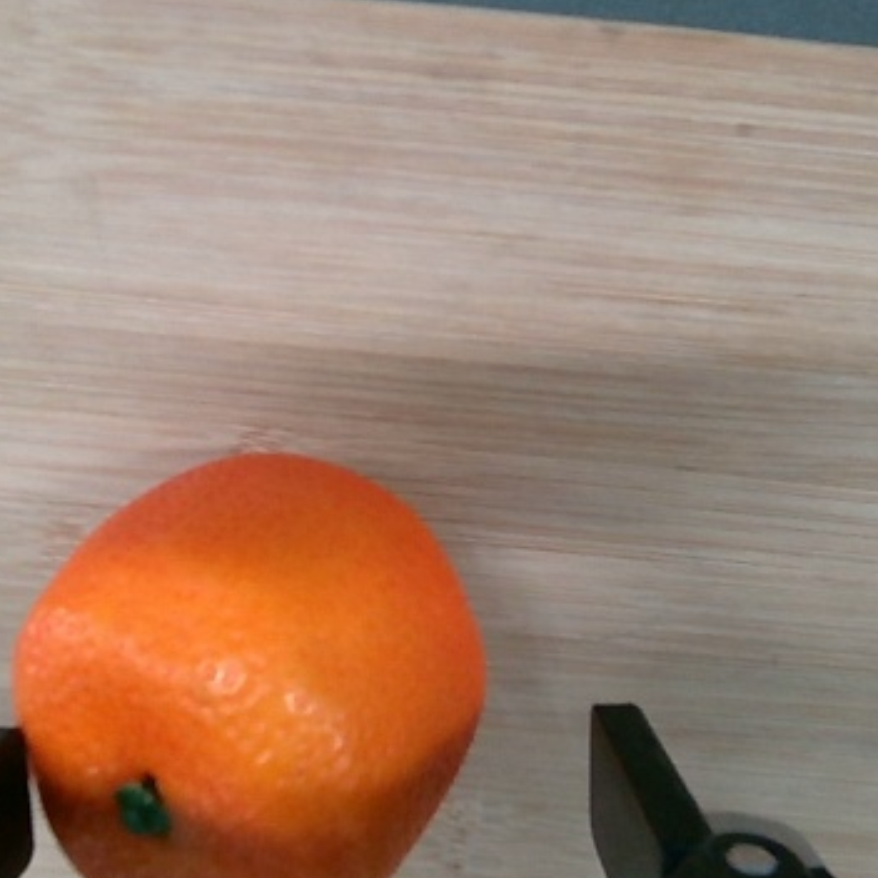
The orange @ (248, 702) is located 0.049 m from the end effector's fingertips.
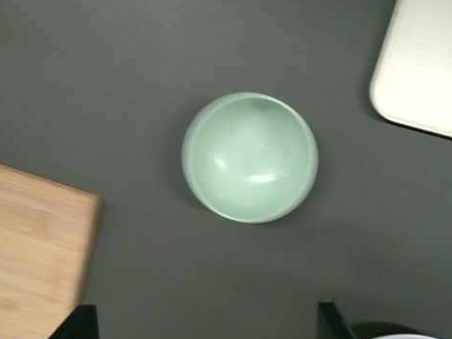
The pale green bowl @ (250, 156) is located 0.292 m from the end effector's fingertips.
